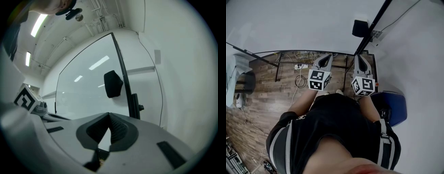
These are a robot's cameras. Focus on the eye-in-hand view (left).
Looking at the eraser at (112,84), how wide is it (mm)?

It measures about 74 millimeters.

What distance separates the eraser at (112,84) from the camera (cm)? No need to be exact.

About 19 centimeters.

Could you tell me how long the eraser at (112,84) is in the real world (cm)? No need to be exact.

I'd say 11 centimeters.

